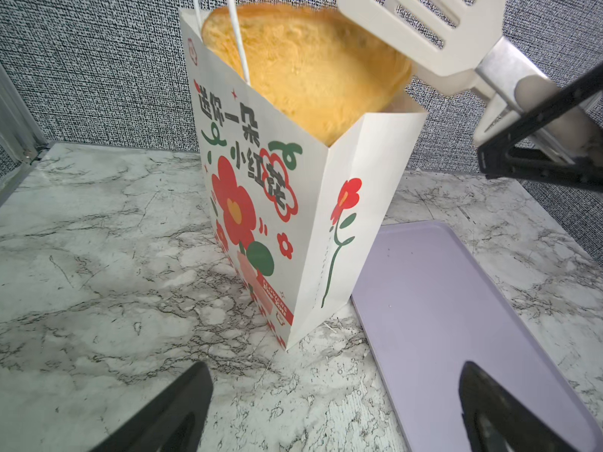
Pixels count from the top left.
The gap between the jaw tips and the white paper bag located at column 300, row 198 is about 0.107 m.
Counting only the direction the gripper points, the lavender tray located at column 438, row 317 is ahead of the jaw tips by 0.232 m.
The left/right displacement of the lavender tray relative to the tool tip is 0.168 m to the right.
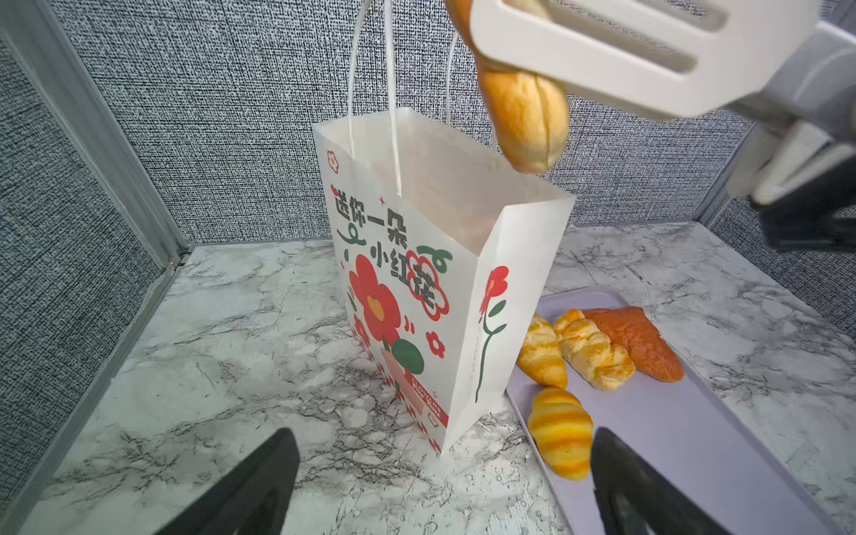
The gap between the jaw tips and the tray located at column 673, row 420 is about 0.425 m.
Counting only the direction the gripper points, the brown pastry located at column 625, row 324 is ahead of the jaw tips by 0.286 m.
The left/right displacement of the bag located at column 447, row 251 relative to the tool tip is 0.006 m to the right.
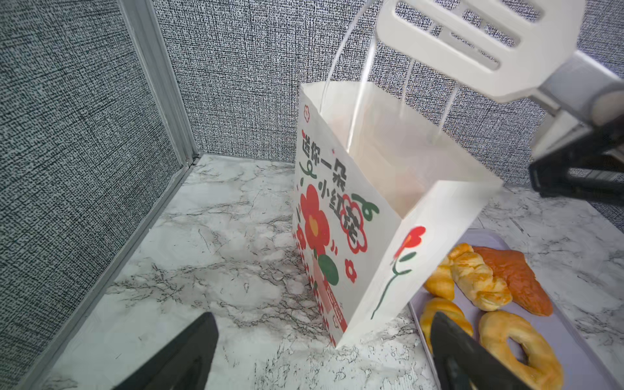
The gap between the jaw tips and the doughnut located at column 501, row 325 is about 0.386 m.
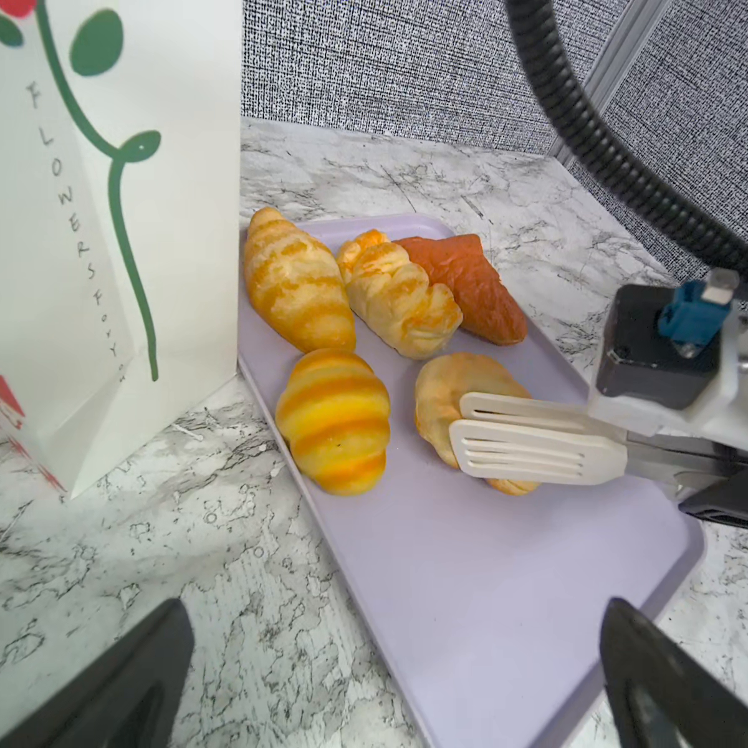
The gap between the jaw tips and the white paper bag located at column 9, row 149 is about 0.152 m.
